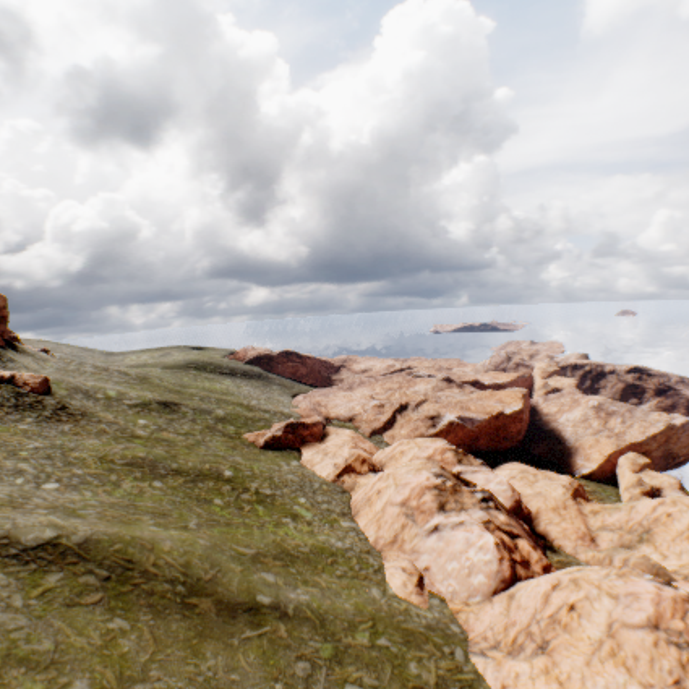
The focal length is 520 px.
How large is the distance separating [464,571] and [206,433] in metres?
34.0

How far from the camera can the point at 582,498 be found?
60.6 metres

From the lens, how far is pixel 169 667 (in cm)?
2063

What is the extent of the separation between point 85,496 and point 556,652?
29163mm

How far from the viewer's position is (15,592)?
2133cm

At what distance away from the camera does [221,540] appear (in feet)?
107

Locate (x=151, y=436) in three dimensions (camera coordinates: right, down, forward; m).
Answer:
(-19.54, 9.18, 52.46)

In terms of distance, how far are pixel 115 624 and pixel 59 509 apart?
11.1 metres

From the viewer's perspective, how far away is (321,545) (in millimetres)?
37554

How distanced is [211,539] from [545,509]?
3642cm

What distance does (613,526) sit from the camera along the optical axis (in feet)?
176

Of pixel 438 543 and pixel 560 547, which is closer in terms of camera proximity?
pixel 438 543

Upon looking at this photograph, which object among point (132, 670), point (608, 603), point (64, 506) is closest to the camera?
point (132, 670)

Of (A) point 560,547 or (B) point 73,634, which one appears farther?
(A) point 560,547

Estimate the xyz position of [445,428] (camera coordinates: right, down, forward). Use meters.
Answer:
(13.69, 11.43, 73.90)

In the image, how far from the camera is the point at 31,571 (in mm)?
22680

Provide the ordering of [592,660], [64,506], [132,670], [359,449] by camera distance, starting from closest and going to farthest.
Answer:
[132,670], [592,660], [64,506], [359,449]

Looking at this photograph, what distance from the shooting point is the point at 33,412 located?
4817cm

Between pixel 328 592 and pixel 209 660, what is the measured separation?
1037 cm

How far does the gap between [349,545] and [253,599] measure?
13100 mm

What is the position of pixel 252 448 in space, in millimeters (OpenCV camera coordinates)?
(-10594, 11546, 59465)

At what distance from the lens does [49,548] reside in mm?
24275

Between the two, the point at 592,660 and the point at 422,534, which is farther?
the point at 422,534
